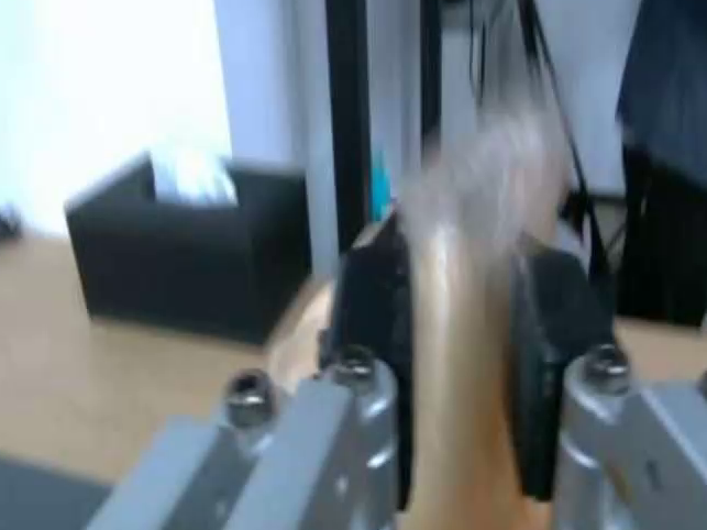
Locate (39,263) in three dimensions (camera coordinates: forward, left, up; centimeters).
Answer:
(66.8, 37.0, 0.2)

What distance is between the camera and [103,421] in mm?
462

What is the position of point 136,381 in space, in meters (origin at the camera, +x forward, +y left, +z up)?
(0.496, 0.190, -0.076)

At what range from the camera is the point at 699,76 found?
68.3 cm

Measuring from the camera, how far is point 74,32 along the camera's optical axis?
23.87 inches

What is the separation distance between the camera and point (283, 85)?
67.6 cm

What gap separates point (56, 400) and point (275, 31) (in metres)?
0.376

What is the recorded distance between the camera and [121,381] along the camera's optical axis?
49.8cm

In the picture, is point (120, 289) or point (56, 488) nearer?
point (56, 488)

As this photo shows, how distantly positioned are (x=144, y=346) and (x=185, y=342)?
0.125ft

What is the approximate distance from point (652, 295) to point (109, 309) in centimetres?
78.5

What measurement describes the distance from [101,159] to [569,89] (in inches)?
90.73

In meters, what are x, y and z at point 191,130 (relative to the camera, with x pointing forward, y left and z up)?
(0.600, 0.175, 0.112)

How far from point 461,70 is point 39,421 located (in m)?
1.253

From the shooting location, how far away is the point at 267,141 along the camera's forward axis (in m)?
0.662

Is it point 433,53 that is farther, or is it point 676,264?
point 433,53

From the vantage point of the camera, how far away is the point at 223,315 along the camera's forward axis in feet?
1.677

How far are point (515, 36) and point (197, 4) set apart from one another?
200.3cm

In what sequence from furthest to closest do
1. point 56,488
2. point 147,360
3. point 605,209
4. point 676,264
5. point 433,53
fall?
point 605,209
point 433,53
point 676,264
point 147,360
point 56,488

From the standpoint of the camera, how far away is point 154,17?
1.861 ft

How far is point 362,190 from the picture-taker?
0.716m

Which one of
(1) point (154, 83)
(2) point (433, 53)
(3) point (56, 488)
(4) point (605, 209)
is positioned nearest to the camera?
(3) point (56, 488)

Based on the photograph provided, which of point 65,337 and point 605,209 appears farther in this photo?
point 605,209
